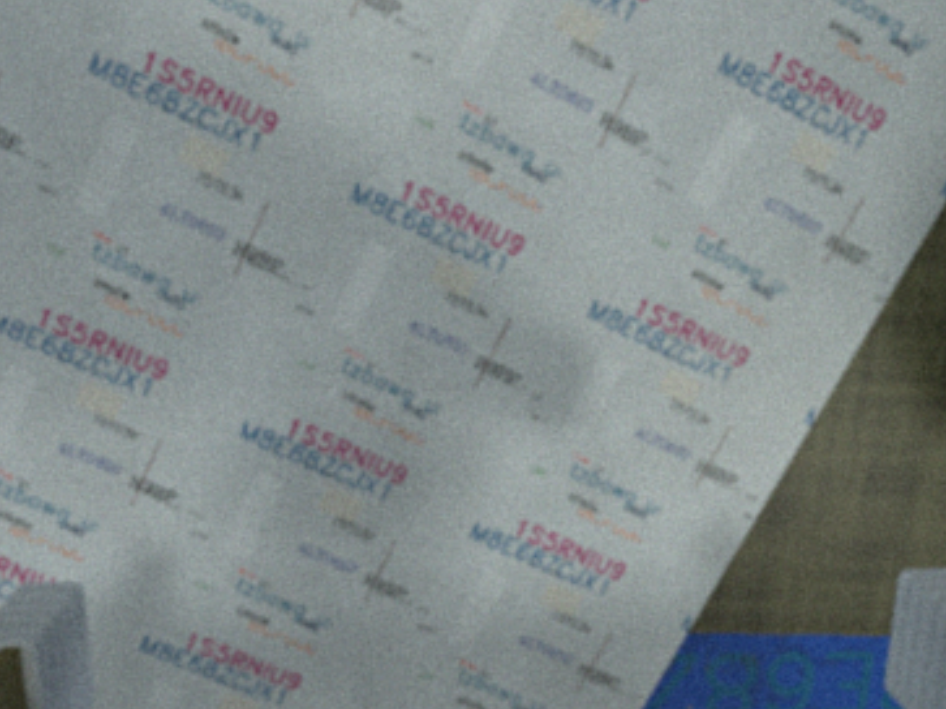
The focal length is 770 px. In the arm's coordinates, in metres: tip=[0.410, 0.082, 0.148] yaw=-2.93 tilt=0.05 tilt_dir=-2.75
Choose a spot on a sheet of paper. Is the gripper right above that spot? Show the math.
Sheet of paper: pixel (342, 264)
Spot straight below the gripper: (451, 484)
Error right in the image ≈ -0.020 m
Error up in the image ≈ 0.045 m
Image right, in the arm's axes = (cos(yaw), sin(yaw)) = (cos(-2.93), sin(-2.93)) = (-0.978, -0.210)
Image up, in the arm's axes = (-sin(yaw), cos(yaw)) = (0.210, -0.978)
Move = error right · image right + error up · image up = -0.020 · (-0.978, -0.210) + 0.045 · (0.210, -0.978) = (0.029, -0.040) m
Goal = tip + move = (0.410, 0.082) + (0.029, -0.040) = (0.439, 0.042) m
Length of the move = √(0.029² + (-0.040)²) = 0.049 m
Lined up (within 0.02 m)? 0.049 ≥ 0.02, so no
